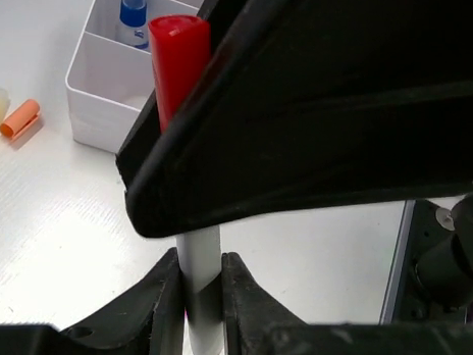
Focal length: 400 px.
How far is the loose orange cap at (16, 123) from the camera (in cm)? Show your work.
Actual size ≈ 4.3 cm
Opposite edges: (3, 136), (38, 104)
Size in pixels = √((38 - 3)² + (136 - 104)²) = 47 px
Distance from the camera = focal length × actual size / size in pixels = 400 × 4.3 / 47 = 36.6 cm
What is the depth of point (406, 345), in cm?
3.3
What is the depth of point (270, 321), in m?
0.080
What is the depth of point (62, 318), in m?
0.304
